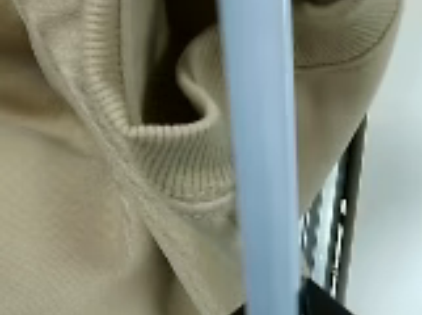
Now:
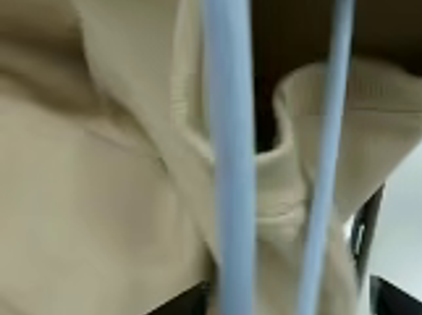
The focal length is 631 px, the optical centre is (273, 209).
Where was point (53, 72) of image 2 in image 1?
[18, 76]
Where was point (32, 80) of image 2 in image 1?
out of view
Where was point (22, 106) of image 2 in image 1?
out of view
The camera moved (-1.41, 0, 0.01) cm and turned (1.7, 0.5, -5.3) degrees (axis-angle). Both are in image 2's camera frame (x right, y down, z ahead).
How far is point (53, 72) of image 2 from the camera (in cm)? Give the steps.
Match in image 1: (18, 76)
Lens distortion: small
Without the rotation = (18, 76) rotated by (-1.7, -0.5, 5.3) degrees = (26, 72)
Parallax in x = 26 − 53 = -27 px
Pixels from centre = 26 − 273 = -247 px
Depth = (focal length × move right − pixels from centre × move ahead) / parallax = (631 × (-1.41) − (-247) × 0.01) / (-27) = (-889.71 − (-2.47)) / (-27) = -887.24 / (-27) = 32.9 cm
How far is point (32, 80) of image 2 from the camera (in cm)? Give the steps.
Match in image 1: out of view, so can't triangulate
Depth by eye ≈ 32.0 cm
